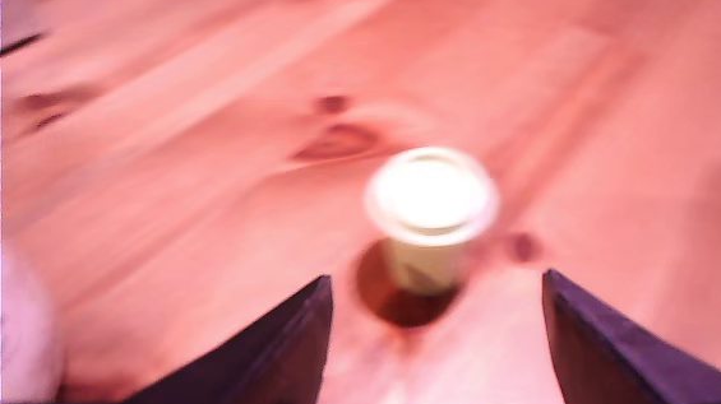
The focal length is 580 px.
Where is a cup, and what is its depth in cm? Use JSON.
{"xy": [431, 199], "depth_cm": 17.0}
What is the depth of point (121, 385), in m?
0.17
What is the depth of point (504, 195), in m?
0.23
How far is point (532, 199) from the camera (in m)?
0.23
